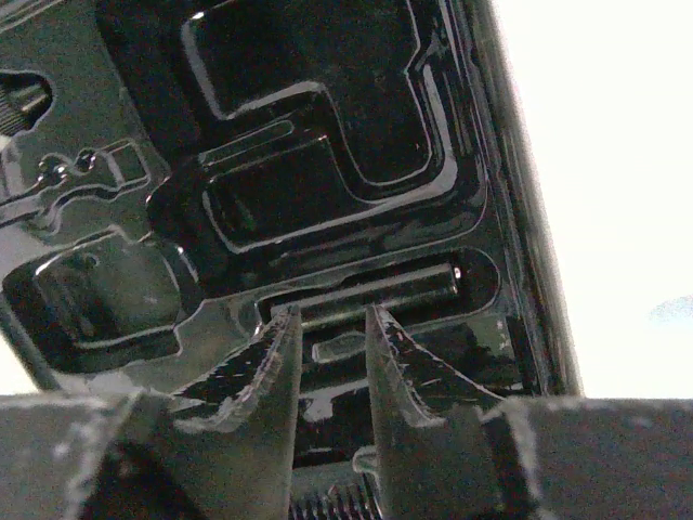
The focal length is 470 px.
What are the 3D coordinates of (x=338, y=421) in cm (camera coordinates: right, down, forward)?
(-0.3, 6.5, 18.7)

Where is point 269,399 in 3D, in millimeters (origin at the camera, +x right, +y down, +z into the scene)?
(-13, 24, 78)

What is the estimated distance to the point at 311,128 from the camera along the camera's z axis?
17.3 centimetres

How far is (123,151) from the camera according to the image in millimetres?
148

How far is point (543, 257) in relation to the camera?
13.7cm

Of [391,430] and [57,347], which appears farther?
[57,347]

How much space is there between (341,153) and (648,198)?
3.91 inches

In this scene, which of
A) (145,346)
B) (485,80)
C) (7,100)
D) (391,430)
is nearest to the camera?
(391,430)

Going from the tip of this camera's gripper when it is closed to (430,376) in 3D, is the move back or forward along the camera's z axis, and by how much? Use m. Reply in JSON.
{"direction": "back", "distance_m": 0.061}

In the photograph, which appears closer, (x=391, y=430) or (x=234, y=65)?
(x=391, y=430)

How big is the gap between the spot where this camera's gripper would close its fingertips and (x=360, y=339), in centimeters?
1.9

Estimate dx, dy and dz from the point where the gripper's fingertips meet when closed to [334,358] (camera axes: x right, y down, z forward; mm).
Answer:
(0, 17, 18)

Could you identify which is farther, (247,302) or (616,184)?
(247,302)

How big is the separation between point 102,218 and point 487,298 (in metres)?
0.132

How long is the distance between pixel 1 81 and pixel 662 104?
191 millimetres

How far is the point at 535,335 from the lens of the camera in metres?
0.147

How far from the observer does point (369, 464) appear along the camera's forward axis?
18.9 cm

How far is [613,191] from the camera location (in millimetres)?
126

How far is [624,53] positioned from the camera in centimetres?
11.5

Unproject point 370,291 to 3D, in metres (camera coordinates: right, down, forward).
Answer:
(0.008, 0.011, 0.155)

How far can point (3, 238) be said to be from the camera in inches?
6.50

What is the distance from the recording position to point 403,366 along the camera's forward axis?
0.093 meters

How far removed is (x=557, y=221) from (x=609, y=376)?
55 mm

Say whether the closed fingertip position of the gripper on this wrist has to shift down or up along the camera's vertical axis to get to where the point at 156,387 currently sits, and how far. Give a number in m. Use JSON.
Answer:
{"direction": "down", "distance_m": 0.033}

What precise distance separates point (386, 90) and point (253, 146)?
53 millimetres

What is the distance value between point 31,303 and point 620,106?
0.680 feet

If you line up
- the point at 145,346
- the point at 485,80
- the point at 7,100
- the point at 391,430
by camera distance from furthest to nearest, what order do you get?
the point at 145,346, the point at 7,100, the point at 485,80, the point at 391,430
